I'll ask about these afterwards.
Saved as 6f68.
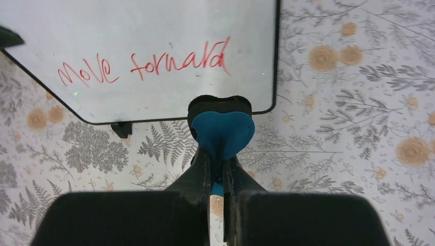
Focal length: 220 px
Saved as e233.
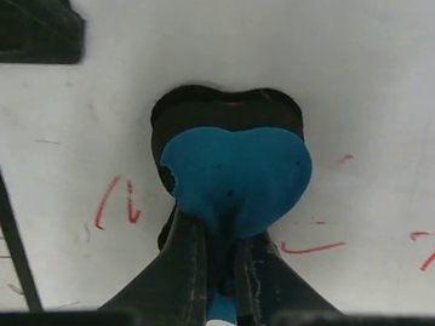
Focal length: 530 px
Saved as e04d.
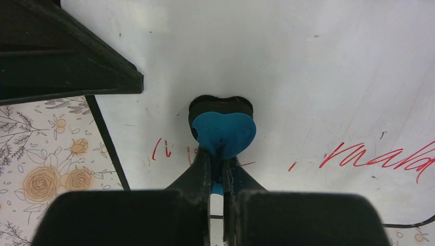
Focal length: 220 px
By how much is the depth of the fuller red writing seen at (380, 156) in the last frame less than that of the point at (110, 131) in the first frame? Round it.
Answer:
22 centimeters
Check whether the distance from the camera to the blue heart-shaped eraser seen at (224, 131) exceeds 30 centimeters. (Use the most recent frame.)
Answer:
no
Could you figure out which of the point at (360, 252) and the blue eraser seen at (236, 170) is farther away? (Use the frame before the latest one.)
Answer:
the point at (360, 252)
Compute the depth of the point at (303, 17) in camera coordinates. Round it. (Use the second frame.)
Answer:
12 centimeters
